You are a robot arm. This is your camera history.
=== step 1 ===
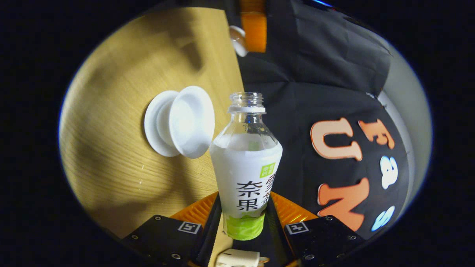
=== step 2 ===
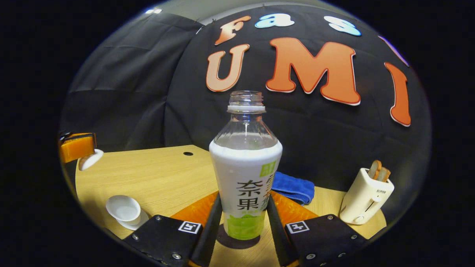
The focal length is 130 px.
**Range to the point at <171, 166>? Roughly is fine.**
Around 43 centimetres.

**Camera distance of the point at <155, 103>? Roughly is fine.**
Around 73 centimetres.

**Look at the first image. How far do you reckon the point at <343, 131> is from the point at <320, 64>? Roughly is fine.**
Around 55 centimetres.

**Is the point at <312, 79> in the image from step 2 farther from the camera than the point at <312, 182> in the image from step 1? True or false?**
False.

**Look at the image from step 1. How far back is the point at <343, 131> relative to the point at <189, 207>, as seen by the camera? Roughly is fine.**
Around 39 centimetres.

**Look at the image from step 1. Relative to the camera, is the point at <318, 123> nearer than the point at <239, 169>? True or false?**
False.

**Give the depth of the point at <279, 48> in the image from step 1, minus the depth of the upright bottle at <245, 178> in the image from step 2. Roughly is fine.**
60 centimetres.

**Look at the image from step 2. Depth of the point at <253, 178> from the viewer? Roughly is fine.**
Around 8 centimetres.

